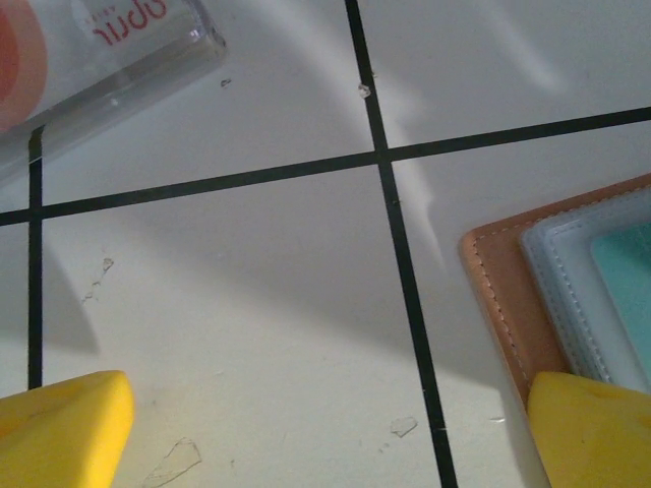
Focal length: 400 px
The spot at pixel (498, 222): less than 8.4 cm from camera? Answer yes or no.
No.
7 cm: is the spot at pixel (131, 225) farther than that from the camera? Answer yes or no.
Yes.
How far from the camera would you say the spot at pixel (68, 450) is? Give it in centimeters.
About 7.3 cm.
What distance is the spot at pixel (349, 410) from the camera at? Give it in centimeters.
About 9.8 cm.
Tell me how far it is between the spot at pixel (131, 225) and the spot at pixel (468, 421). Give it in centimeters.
About 10.2 cm.
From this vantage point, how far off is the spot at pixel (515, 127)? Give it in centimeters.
About 11.2 cm.
